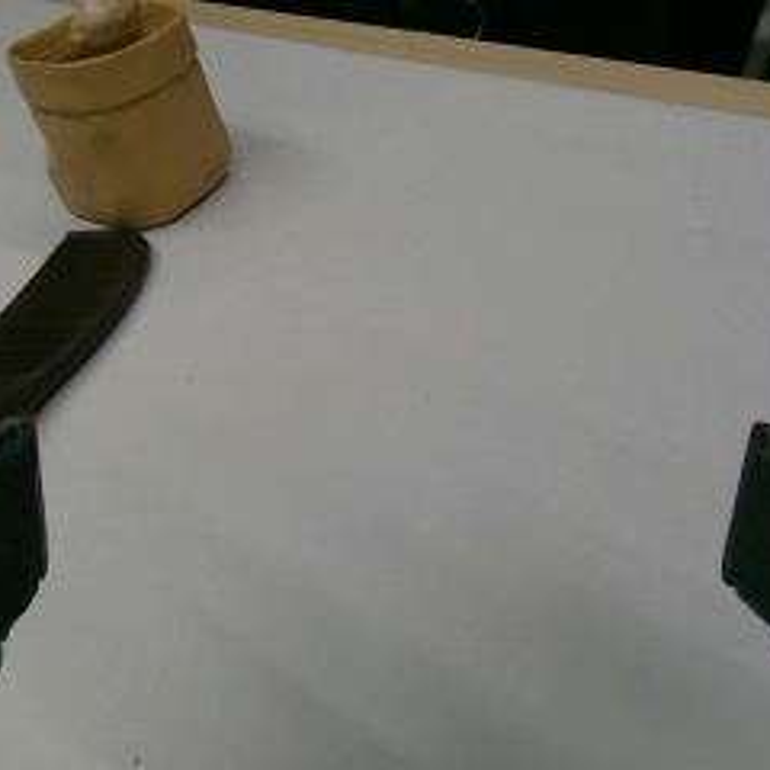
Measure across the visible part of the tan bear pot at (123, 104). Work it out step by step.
Physical size ≈ 7.5 cm
Edge pixels: (102, 55), (163, 224)
Apparent size = sqrt((163 - 102)^2 + (224 - 55)^2) = 180 px
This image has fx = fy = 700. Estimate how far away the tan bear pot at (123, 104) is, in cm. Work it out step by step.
Distance from the camera = focal length * physical size / apparent size = 700 * 7.5 / 180 = 29.2 cm
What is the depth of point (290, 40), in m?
0.472
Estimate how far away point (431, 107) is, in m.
0.377
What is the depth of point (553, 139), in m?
0.340
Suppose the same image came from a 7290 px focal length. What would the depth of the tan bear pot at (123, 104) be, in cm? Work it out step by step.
Distance from the camera = focal length * physical size / apparent size = 7290 * 7.5 / 180 = 303.8 cm
